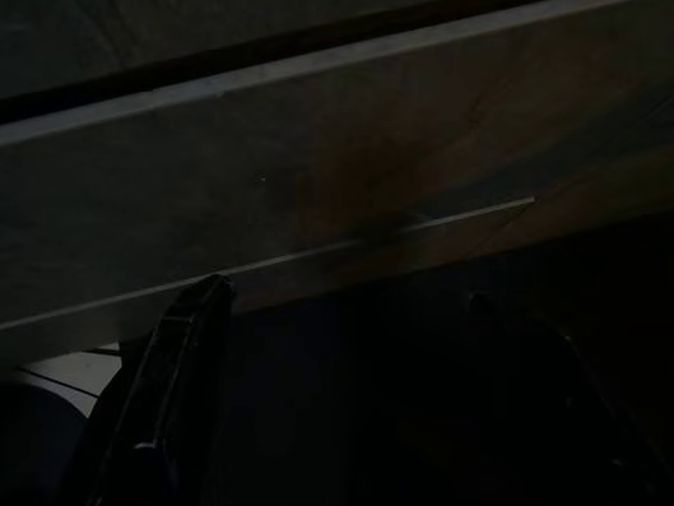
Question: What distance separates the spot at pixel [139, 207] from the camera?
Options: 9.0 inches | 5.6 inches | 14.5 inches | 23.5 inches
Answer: 9.0 inches

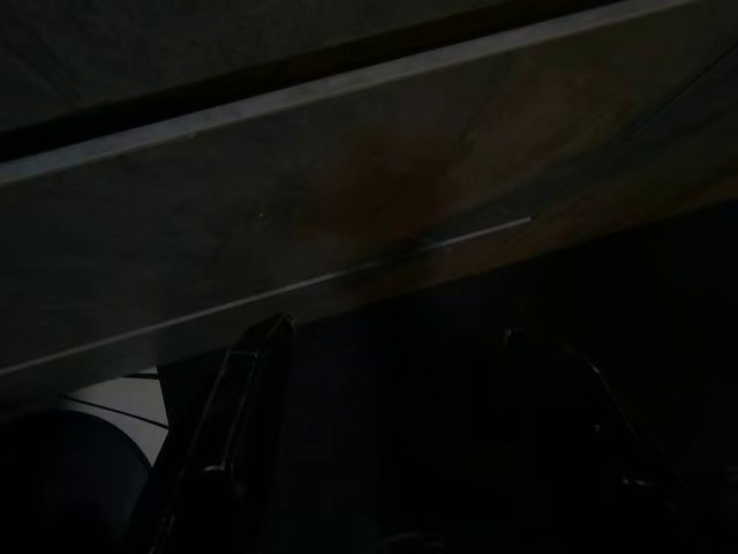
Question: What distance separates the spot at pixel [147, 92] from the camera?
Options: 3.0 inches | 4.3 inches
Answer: 4.3 inches

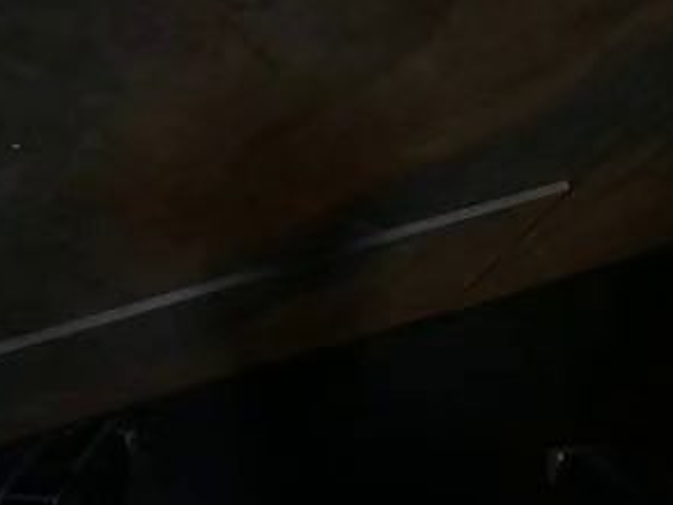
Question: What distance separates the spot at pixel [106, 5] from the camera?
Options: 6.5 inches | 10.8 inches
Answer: 6.5 inches

